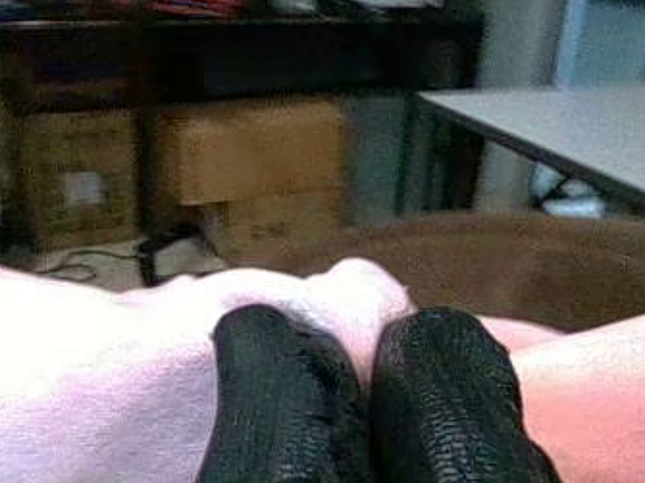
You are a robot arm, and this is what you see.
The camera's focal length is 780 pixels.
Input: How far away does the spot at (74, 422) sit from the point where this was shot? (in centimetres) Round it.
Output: 11
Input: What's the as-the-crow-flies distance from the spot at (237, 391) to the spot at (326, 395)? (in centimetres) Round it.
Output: 1
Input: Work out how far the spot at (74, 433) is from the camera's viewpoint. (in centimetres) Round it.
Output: 11
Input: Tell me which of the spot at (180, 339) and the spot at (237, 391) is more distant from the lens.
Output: spot at (180, 339)
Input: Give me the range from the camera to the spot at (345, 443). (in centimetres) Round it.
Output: 7
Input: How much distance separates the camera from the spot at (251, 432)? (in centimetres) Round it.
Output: 7
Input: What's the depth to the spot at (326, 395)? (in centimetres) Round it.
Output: 7
